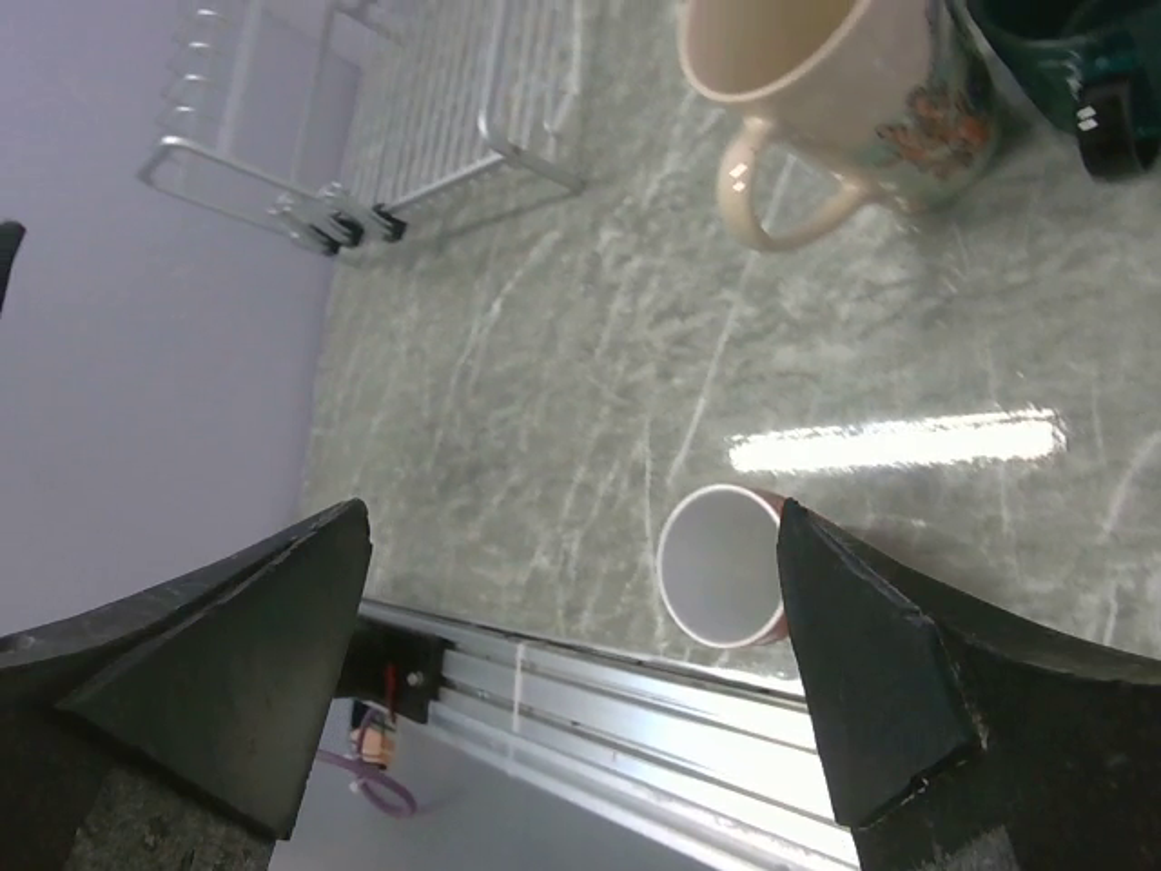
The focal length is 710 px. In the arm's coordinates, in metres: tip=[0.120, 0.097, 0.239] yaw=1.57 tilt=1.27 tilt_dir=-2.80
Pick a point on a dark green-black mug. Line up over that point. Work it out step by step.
Dark green-black mug: pixel (1082, 55)
Where the gripper would land: (990, 566)
Error right in the picture ~ 0.076 m
Error up in the picture ~ 0.165 m
Picture right, in the arm's axes = (cos(yaw), sin(yaw)) = (cos(1.57), sin(1.57)) = (0.001, 1.000)
Picture up, in the arm's axes = (-sin(yaw), cos(yaw)) = (-1.000, 0.001)
Move = error right * picture right + error up * picture up = 0.076 * (0.001, 1.000) + 0.165 * (-1.000, 0.001) = (-0.165, 0.076) m
New position = tip + move = (0.120, 0.097) + (-0.165, 0.076) = (-0.045, 0.173) m
Distance to move = sqrt((-0.165)**2 + 0.076**2) = 0.182 m
Already lined up (within 0.02 m)? 0.182 >= 0.02, so no
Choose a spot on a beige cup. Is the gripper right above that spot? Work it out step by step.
Beige cup: pixel (873, 86)
Where the gripper would land: (990, 566)
Error right in the picture ~ 0.019 m, after correcting for the viewing angle (in raw pixels, the point is left of the landing spot)
Error up in the picture ~ 0.170 m
Picture right, in the arm's axes = (cos(yaw), sin(yaw)) = (cos(1.57), sin(1.57)) = (0.001, 1.000)
Picture up, in the arm's axes = (-sin(yaw), cos(yaw)) = (-1.000, 0.001)
Move = error right * picture right + error up * picture up = 0.019 * (0.001, 1.000) + 0.170 * (-1.000, 0.001) = (-0.170, 0.019) m
New position = tip + move = (0.120, 0.097) + (-0.170, 0.019) = (-0.050, 0.116) m
Distance to move = sqrt((-0.170)**2 + 0.019**2) = 0.171 m
Lined up (within 0.02 m)? 0.171 >= 0.02, so no
